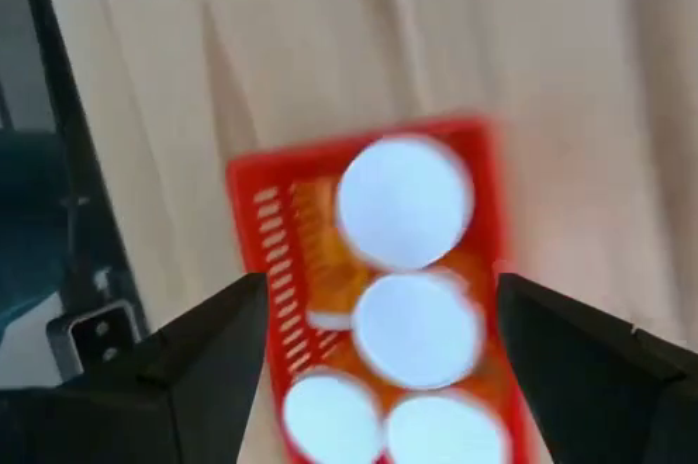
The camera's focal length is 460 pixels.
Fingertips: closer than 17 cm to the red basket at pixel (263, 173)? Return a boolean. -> true
